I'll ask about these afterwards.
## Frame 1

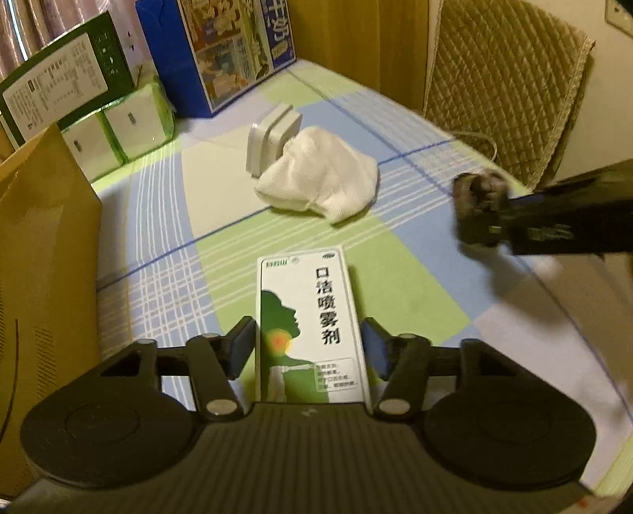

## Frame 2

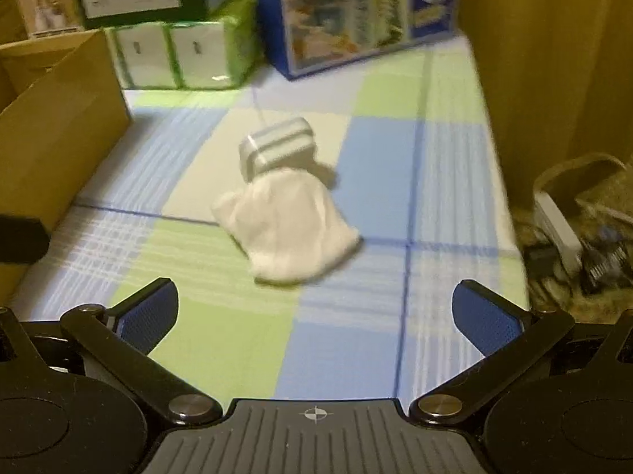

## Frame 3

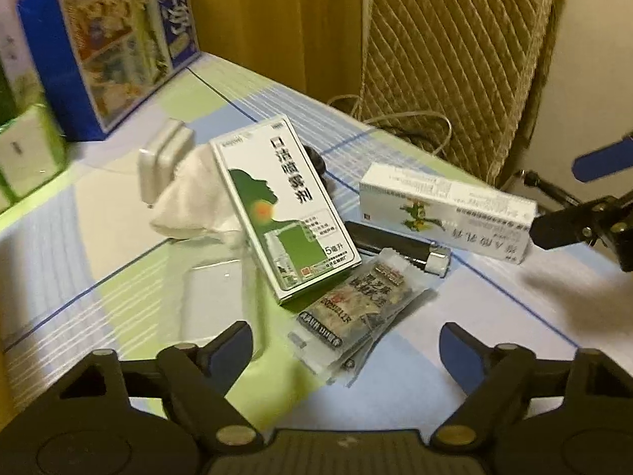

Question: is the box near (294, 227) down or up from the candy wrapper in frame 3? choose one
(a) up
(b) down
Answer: a

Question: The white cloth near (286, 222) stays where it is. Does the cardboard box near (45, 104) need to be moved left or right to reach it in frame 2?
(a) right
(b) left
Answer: a

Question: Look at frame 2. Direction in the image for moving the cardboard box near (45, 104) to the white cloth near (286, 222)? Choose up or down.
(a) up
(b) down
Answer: b

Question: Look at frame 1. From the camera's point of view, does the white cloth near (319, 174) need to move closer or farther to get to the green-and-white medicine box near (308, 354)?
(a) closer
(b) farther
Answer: a

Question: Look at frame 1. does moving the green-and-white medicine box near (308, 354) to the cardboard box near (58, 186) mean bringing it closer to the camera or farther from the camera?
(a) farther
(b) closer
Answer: a

